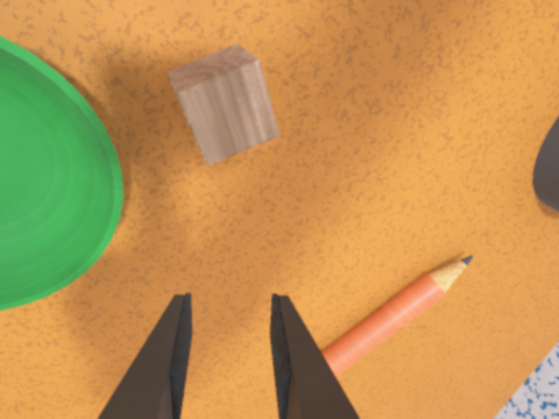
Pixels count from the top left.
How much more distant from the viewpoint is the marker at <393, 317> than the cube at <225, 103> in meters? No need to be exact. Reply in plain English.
By about 0.13 m.
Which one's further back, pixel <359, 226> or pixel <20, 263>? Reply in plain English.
Pixel <359, 226> is further.
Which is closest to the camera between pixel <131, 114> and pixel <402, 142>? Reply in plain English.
It's pixel <131, 114>.
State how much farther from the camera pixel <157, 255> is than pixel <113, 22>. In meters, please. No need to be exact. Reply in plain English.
0.06 m more distance.
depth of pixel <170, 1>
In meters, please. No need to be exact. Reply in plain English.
It's 0.14 m away.
